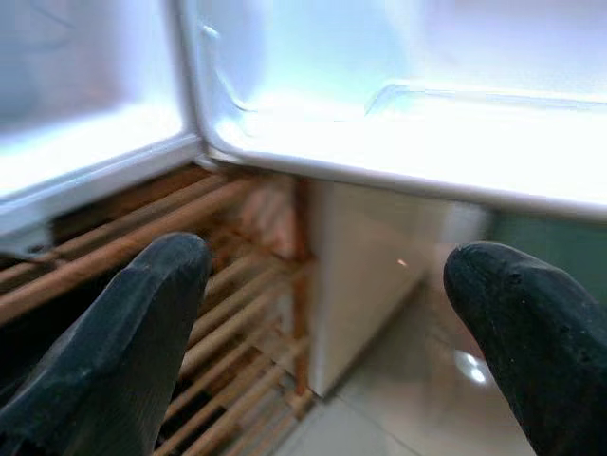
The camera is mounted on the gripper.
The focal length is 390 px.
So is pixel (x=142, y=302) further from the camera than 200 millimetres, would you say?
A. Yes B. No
B
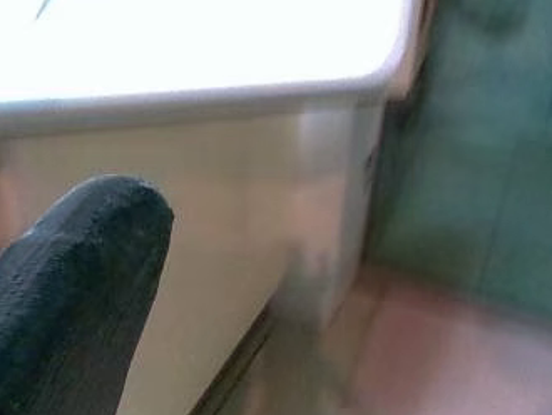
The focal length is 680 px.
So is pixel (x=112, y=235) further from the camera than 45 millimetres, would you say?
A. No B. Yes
B
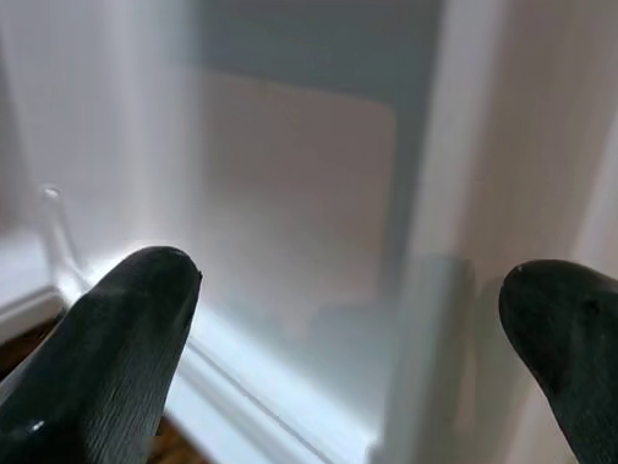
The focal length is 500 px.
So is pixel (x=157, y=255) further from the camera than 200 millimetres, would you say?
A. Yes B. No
B
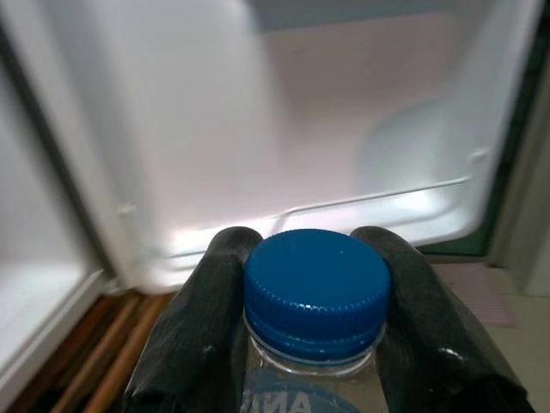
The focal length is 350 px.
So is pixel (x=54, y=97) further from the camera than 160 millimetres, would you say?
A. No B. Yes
B
